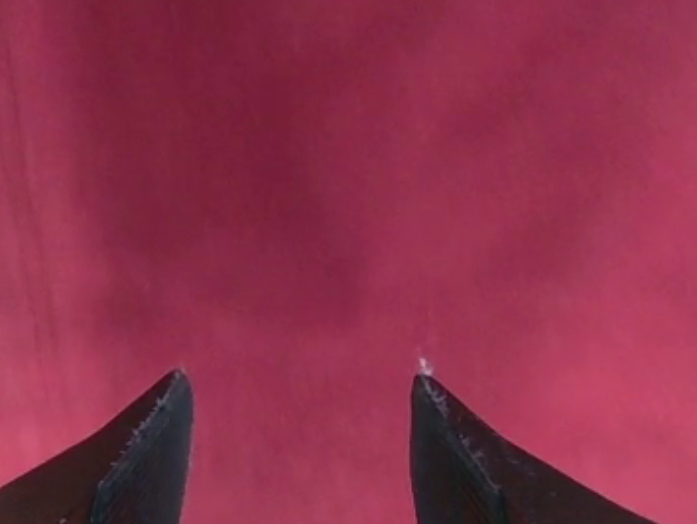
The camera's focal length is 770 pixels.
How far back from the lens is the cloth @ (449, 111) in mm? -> It's 159 millimetres away.
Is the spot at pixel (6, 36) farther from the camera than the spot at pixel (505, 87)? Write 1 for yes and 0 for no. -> 0
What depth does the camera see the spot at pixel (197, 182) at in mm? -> The depth is 155 millimetres.
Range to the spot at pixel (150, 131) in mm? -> The camera is 149 millimetres from the spot at pixel (150, 131).
